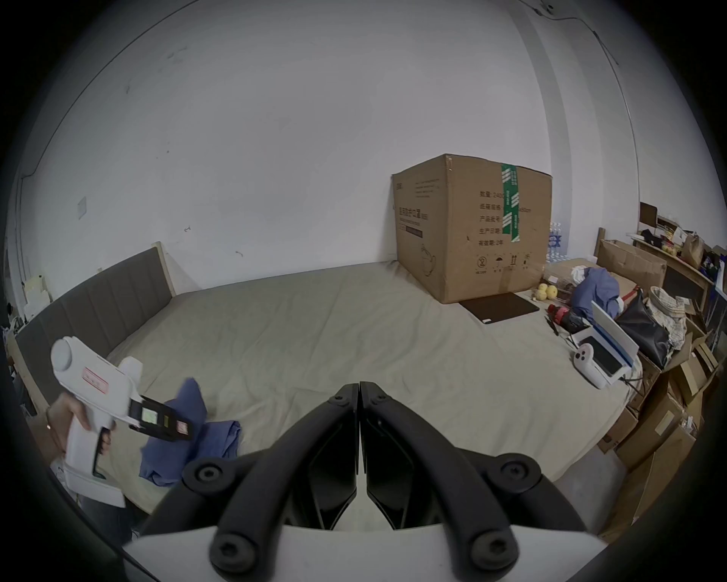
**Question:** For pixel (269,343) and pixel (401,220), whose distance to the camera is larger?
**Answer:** That would be pixel (401,220).

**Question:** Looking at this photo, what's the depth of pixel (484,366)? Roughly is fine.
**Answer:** Close to 427 millimetres.

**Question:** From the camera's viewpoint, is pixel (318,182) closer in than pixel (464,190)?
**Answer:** Nope

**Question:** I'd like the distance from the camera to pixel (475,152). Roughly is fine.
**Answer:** Maybe 1014 millimetres.

